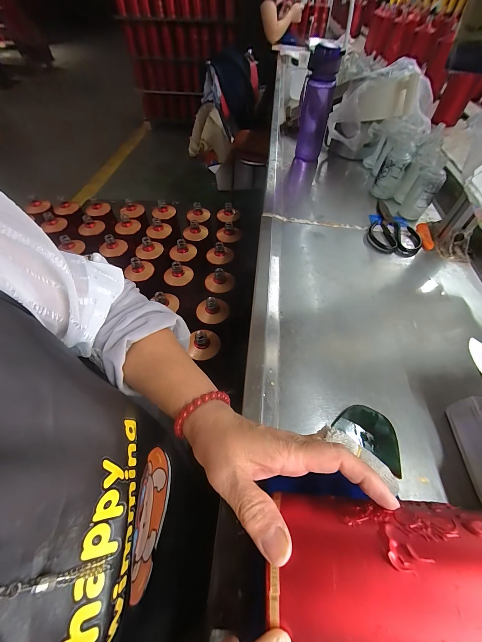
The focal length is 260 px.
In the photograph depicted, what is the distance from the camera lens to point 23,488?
0.13 meters

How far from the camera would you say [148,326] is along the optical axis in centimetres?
27.3

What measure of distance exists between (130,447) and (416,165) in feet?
2.59

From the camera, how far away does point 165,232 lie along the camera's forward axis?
32.71 inches

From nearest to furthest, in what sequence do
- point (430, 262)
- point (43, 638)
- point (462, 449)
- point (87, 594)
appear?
point (43, 638), point (87, 594), point (462, 449), point (430, 262)

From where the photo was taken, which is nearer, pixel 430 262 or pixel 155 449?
pixel 155 449

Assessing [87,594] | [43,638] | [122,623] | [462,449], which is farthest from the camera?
[462,449]

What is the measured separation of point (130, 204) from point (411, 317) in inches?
36.04

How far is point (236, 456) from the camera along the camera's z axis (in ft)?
0.59

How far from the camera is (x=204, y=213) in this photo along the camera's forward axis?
86.7cm

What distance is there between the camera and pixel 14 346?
158 millimetres

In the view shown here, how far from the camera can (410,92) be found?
0.64 m

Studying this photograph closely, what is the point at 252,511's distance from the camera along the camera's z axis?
0.16 metres

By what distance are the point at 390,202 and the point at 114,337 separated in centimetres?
72.9

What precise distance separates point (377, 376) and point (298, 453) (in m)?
0.67

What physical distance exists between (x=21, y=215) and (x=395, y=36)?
84.46 inches

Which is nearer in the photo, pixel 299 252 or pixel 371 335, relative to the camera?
pixel 299 252

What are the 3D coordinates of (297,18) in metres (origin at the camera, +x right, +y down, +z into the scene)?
(0.414, -2.222, 1.905)

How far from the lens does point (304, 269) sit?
70.2 cm

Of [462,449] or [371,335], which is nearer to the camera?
[462,449]

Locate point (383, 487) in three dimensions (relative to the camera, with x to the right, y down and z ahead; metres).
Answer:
(0.094, 0.110, 0.171)

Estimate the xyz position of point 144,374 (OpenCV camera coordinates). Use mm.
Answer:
(-95, 53, 256)

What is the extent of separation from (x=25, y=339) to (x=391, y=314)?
756mm
